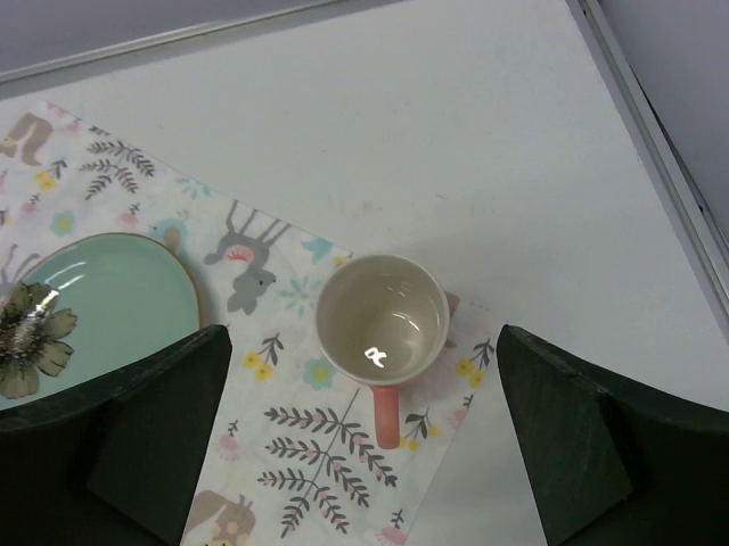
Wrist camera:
In this picture, how far from the camera is the plate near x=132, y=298?
1: 0.83 m
2: 1.75 m
3: 3.68 m
4: 0.39 m
Answer:
4
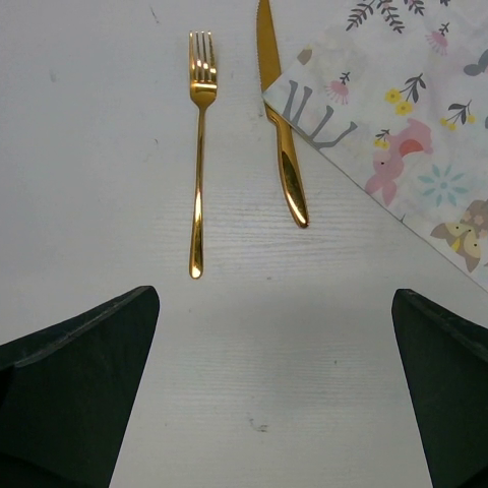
In this picture, how far from the camera is the knife?
1: 0.34 m
2: 0.17 m
3: 0.08 m
4: 0.04 m
Answer:
1
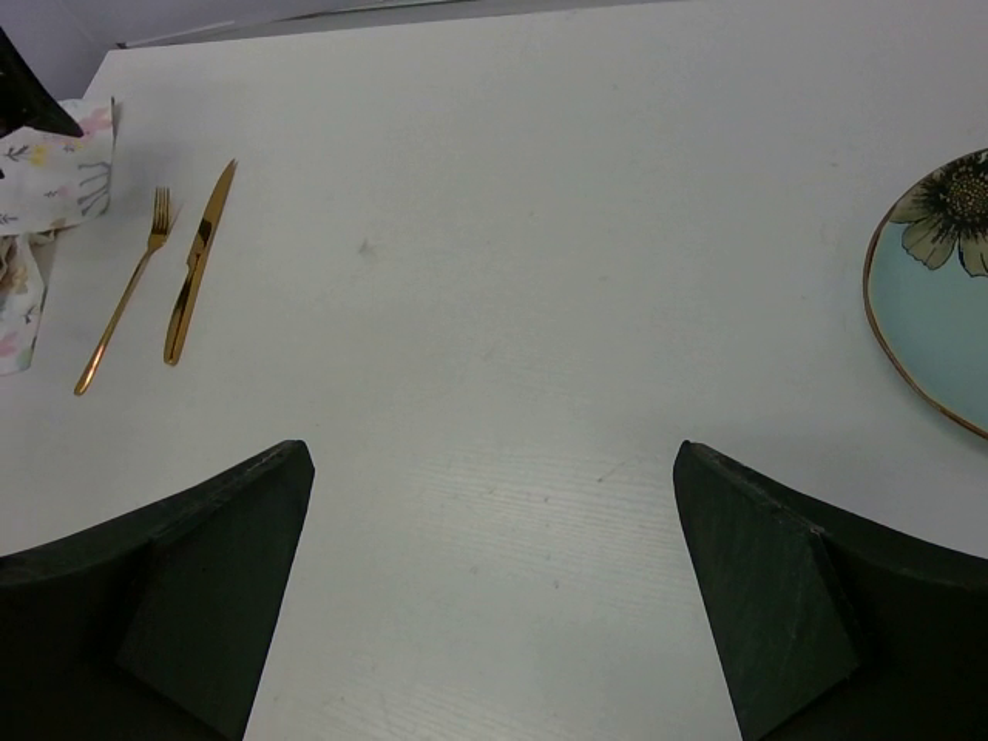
In this picture, how far from the camera is the teal plate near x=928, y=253?
1: 0.89 m
2: 0.35 m
3: 0.22 m
4: 0.56 m
Answer:
2
